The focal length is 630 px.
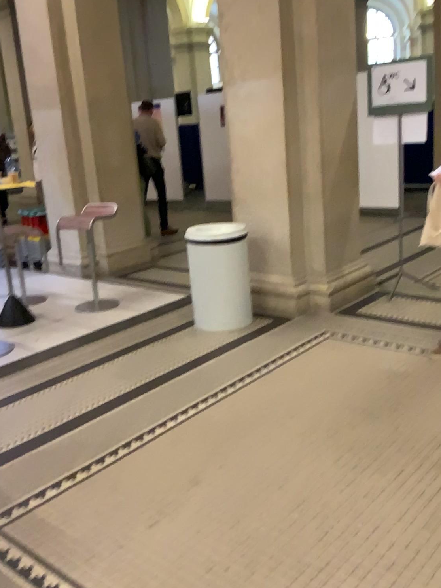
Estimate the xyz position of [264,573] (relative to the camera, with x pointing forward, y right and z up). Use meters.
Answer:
(2.17, 0.15, -0.94)

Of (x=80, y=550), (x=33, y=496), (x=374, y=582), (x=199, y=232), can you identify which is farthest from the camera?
(x=199, y=232)

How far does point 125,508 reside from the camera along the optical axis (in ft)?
8.50

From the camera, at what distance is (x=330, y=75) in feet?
15.0

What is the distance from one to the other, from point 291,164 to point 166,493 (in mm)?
2746

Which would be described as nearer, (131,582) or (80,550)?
(131,582)

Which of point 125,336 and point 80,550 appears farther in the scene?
point 125,336

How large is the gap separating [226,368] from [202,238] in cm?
104

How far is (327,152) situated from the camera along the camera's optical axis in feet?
15.4

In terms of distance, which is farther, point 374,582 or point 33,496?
point 33,496

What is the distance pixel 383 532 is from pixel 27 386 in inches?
93.7

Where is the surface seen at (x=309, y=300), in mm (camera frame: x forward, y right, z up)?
(4894, 685, -51)

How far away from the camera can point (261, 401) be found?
344 cm

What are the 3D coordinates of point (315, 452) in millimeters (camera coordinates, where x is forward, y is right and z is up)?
(2893, 428, -713)

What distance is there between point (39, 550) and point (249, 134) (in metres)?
3.27

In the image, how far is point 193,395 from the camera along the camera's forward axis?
359 centimetres

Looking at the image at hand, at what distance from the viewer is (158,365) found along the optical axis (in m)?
4.07

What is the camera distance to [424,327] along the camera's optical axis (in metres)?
4.39

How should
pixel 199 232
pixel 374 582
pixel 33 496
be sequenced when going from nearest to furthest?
pixel 374 582 < pixel 33 496 < pixel 199 232

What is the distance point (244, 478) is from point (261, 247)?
98.7 inches

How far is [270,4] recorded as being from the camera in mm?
4347

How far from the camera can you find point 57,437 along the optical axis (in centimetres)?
323

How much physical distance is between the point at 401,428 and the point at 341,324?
5.14ft
